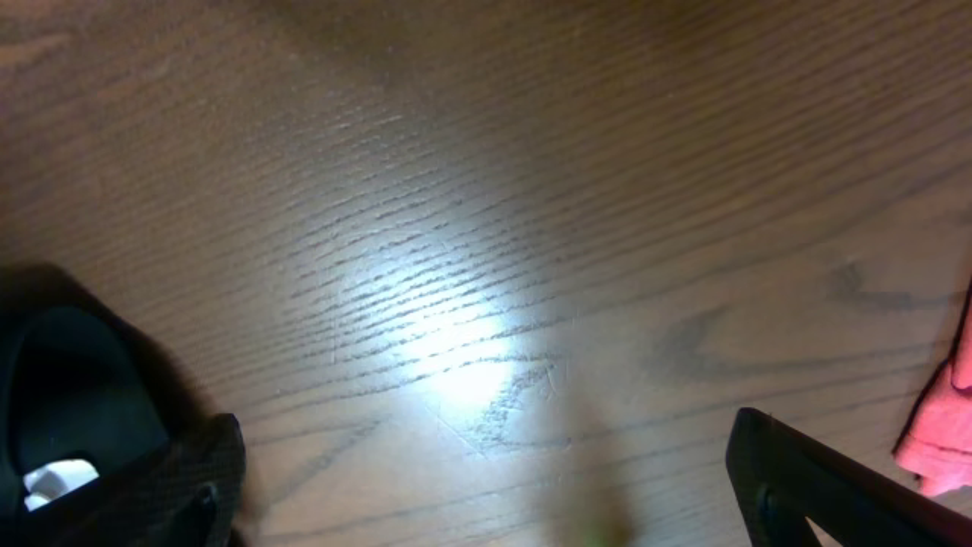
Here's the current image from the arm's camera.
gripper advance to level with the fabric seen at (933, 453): 113 mm
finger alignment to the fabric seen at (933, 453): 223 mm to the right and 112 mm down
